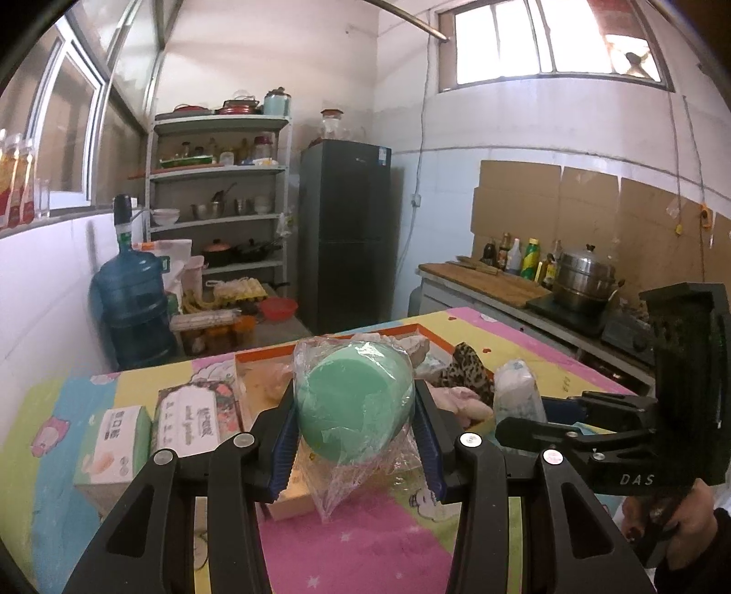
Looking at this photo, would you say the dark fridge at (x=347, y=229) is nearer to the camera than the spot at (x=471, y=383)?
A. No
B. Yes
A
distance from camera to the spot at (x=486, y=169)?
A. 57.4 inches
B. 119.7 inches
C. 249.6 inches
A
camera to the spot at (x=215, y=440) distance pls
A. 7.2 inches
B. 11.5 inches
A
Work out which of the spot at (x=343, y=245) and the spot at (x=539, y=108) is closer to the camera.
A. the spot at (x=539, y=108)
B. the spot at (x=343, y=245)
A
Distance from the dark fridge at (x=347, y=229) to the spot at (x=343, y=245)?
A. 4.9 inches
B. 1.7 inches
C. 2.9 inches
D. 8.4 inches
A
